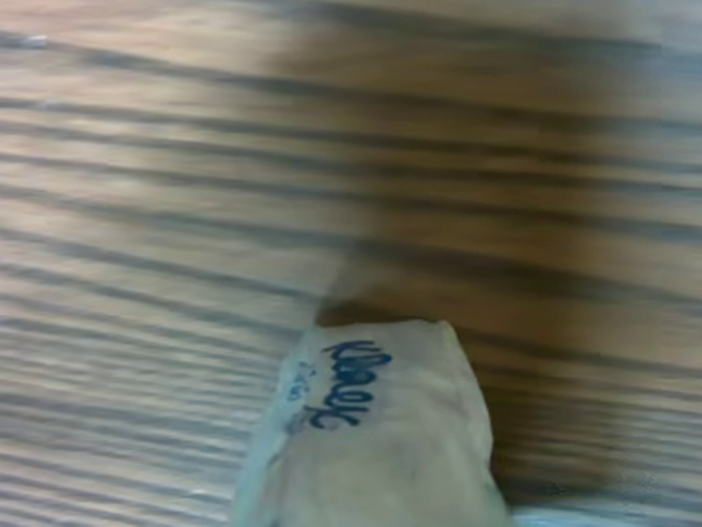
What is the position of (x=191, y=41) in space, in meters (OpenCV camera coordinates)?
(-0.022, -0.031, 0.090)

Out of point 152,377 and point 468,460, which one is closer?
point 468,460

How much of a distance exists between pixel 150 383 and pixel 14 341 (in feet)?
0.083

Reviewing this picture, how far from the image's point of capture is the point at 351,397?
75 mm

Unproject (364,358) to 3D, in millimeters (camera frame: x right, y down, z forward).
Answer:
(2, 13, 83)

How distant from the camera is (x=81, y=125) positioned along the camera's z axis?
0.320 ft

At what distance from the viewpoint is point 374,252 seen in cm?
9.1

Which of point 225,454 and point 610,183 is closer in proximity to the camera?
point 610,183

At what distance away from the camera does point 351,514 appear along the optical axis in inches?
2.40

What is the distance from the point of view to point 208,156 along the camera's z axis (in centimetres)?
9.4

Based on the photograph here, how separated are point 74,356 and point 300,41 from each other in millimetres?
65

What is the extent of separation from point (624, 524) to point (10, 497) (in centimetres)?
11.0

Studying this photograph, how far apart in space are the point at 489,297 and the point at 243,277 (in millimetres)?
37

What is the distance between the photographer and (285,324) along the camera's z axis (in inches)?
3.84

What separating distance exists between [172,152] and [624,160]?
0.064 meters

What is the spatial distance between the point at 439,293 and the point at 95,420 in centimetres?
6.5

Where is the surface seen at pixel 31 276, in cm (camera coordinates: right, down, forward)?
(-5.2, 0.2, 10.7)

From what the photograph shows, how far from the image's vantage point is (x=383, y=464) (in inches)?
2.55

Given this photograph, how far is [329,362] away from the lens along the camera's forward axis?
0.084 m

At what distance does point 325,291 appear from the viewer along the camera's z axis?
0.310ft

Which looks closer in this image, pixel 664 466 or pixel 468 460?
pixel 468 460
